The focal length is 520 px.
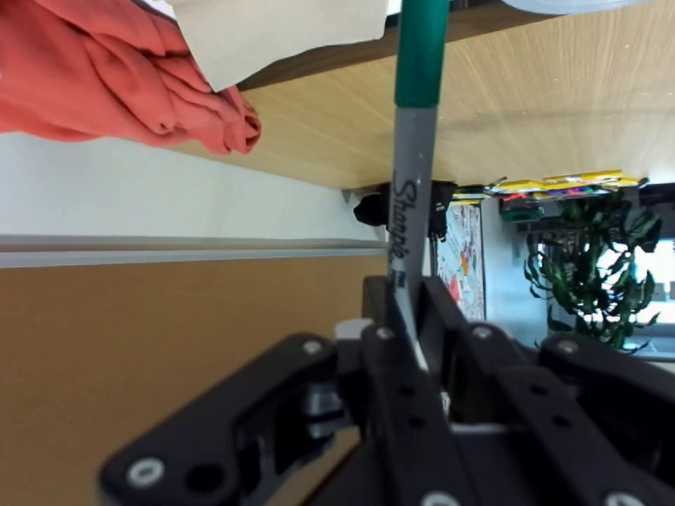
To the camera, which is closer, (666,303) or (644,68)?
(644,68)

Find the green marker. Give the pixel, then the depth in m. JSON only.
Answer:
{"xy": [415, 161], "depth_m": 0.148}

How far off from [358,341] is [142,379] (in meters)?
0.78

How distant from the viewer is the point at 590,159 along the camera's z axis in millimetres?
1246

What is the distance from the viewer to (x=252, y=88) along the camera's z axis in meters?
0.61

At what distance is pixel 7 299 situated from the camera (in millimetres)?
624

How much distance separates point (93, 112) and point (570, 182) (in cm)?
150.5

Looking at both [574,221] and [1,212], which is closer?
[1,212]

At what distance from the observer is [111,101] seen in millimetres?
404

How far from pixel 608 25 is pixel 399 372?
0.51 m

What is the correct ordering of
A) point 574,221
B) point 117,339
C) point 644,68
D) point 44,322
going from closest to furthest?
point 644,68 → point 44,322 → point 117,339 → point 574,221

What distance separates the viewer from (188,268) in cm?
93.5

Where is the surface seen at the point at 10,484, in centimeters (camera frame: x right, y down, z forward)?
(-40.4, 28.7, 61.4)

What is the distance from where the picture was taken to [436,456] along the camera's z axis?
0.260 ft

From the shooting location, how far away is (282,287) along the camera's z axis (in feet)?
4.09

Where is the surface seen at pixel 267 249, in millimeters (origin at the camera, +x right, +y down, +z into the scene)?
(-166, -9, 1210)

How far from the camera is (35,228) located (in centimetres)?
66.9

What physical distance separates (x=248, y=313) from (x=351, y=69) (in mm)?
662
